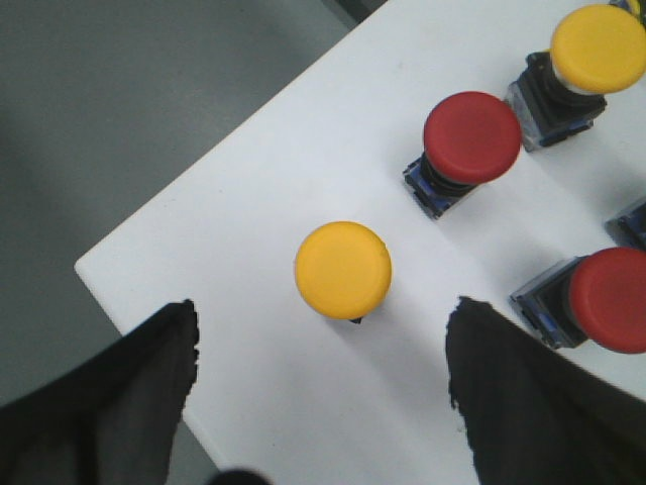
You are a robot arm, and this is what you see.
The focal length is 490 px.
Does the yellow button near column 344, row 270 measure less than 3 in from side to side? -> yep
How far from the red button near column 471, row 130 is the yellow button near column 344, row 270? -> roughly 3.0 in
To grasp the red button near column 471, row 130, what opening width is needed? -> roughly 1.5 in
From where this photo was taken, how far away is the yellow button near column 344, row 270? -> roughly 7.6 in
